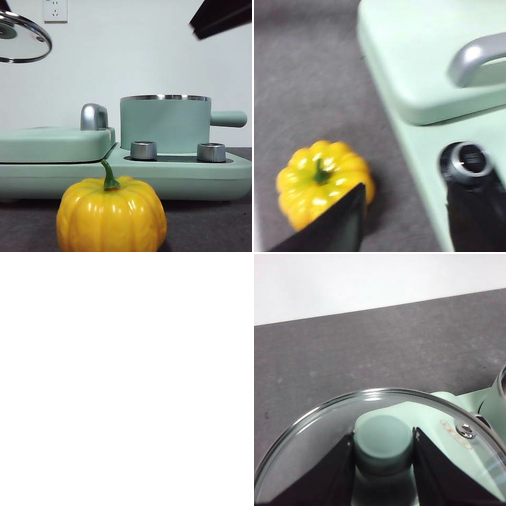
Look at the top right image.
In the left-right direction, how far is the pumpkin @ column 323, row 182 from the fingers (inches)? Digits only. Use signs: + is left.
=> 2.7
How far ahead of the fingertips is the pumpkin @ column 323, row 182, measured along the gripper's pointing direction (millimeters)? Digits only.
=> 115
